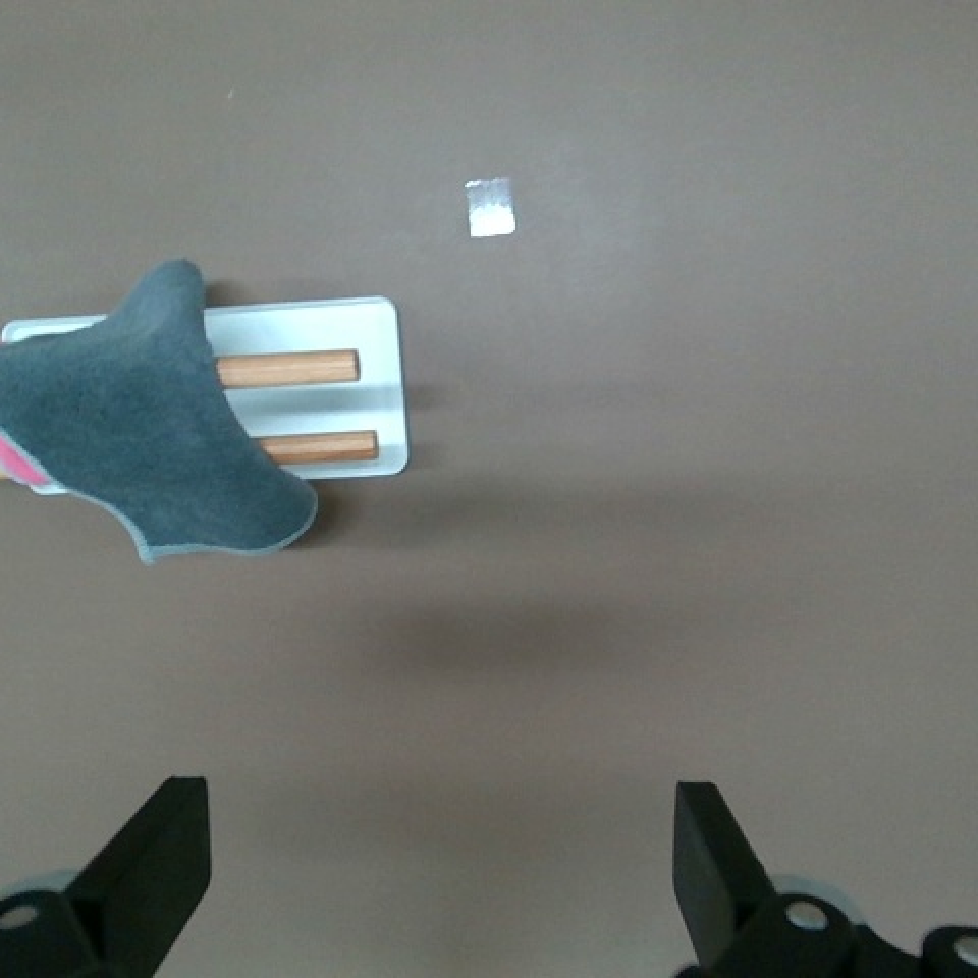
L/R of the white tray seen at (327, 320) w.r.t. gripper	left
fingertip offset to the small pale square seen at (492, 208)	right: 0.3 in, up: 8.0 in and forward: 12.4 in
the white tray seen at (327, 320) vertical displacement from fingertip boresight, wrist camera	up: 5.5 in
remaining stroke from fingertips to the white tray seen at (327, 320)	12.7 in
